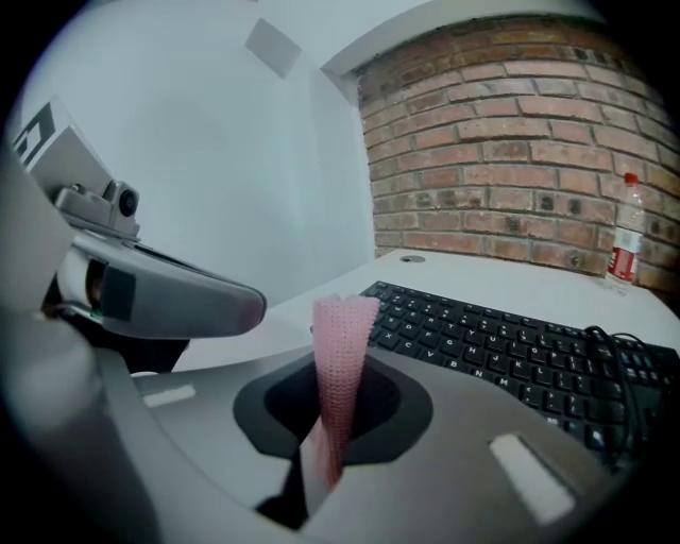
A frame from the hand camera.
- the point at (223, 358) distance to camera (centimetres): 15.3
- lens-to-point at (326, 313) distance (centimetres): 7.3
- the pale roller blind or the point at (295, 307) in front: No pale roller blind in this image.
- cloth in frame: Yes.
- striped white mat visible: No.
